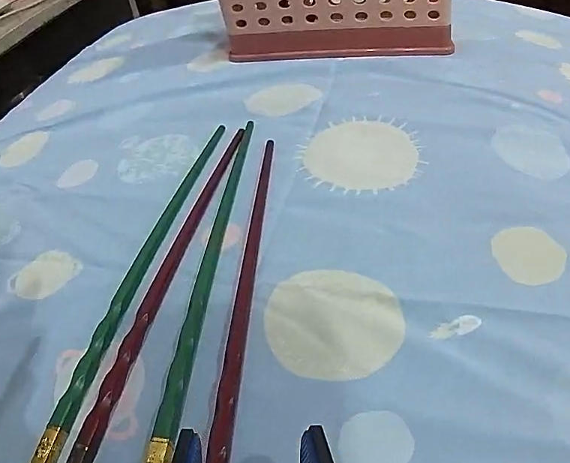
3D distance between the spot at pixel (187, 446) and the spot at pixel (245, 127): 216 mm
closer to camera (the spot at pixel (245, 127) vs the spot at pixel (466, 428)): the spot at pixel (466, 428)
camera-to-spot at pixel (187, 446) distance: 102 mm
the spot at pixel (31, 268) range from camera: 221 mm
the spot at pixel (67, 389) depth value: 163 mm
